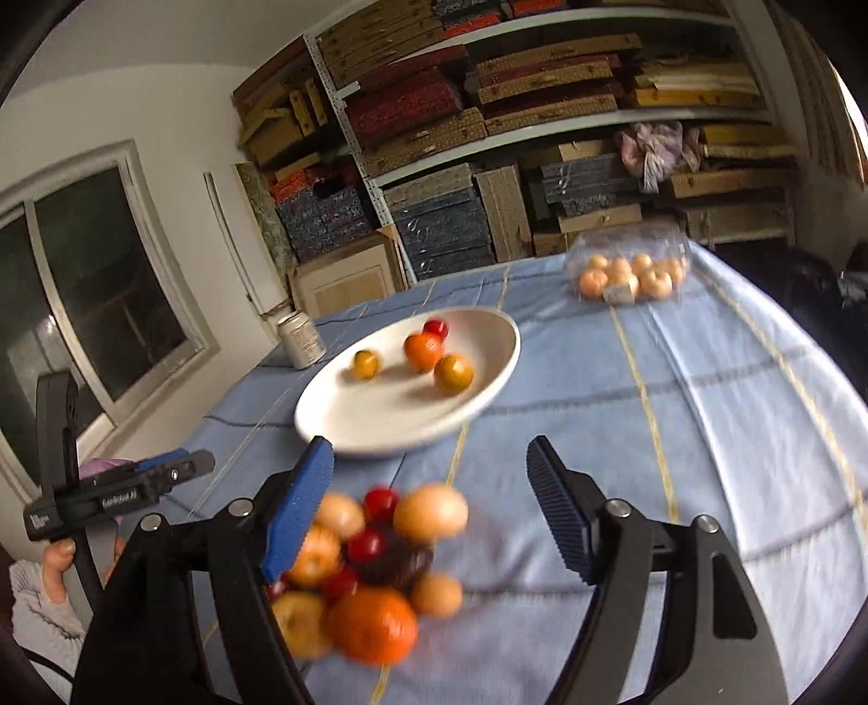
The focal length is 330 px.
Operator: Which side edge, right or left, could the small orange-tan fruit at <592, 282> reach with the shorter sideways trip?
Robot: right
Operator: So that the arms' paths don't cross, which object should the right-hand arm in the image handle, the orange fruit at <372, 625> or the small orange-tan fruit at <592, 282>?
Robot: the small orange-tan fruit
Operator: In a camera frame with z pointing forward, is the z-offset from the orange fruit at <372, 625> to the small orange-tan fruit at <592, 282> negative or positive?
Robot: positive
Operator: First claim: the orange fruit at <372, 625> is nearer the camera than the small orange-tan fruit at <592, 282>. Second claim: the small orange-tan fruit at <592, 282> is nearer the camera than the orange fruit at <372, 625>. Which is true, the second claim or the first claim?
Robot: the first claim
